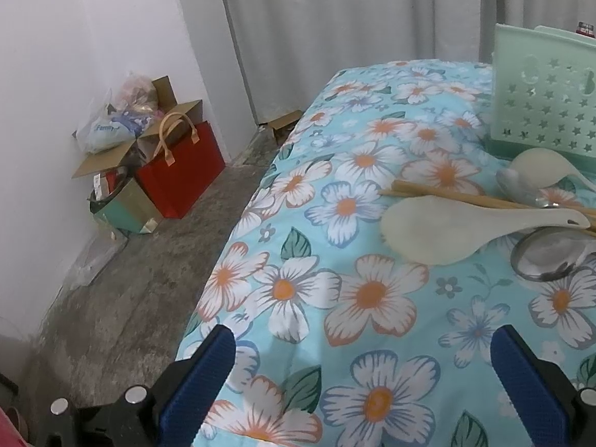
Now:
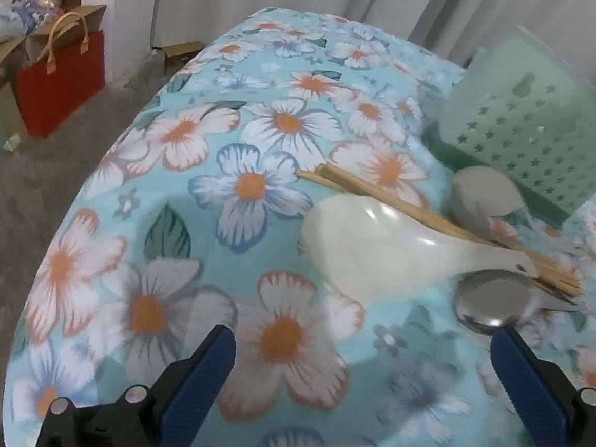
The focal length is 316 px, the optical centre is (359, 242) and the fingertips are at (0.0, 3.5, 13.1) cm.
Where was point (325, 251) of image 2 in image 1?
[400, 237]
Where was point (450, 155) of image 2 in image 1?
[503, 148]
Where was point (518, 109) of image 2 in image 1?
[537, 91]
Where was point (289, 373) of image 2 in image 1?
[375, 314]
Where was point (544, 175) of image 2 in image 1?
[590, 139]
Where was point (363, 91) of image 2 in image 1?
[422, 120]
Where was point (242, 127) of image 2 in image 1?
[334, 171]
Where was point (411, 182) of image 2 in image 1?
[465, 177]
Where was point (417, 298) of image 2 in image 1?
[473, 258]
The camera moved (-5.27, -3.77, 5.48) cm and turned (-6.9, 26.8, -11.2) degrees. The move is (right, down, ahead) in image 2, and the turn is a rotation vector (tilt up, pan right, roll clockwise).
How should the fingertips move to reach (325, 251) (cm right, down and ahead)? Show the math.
Match in image 1: (400, 237)
Lens distortion: small
Without the rotation = (400, 237) rotated by (6.9, -26.8, 11.2) degrees = (252, 190)
Disparity in x = 252 - 325 = -73 px
Pixels from centre = 252 - 359 = -107 px
Depth = (focal length * move right - pixels from centre * move ahead) / disparity = (316 * (-5.27) - (-107) * 5.48) / (-73) = (-1665.32 - (-586.36)) / (-73) = -1078.96 / (-73) = 14.8 cm
Right of the camera = (x - centre x) * depth / focal length = (325 - 359) * 14.8 / 316 = -1.6 cm
Down from the camera = (y - centre y) * depth / focal length = (251 - 242) * 14.8 / 316 = 0.4 cm
Offset = (right, down, depth) - fingertips = (-1.6, 0.4, 14.8) - (0.0, 3.5, 13.1) = (-1.6, -3.1, 1.7) cm
Would closing now pinch that exact spot? no
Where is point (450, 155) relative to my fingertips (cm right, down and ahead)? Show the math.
Match in image 1: (503, 148)
Lens distortion: too large to triangulate
Estimated depth: about 24.5 cm
Right of the camera: about 7.5 cm
Down from the camera: about -7.1 cm
Offset = (right, down, depth) - fingertips = (7.5, -7.1, 24.5) - (0.0, 3.5, 13.1) = (7.5, -10.6, 11.4) cm
Would closing now pinch that exact spot? no
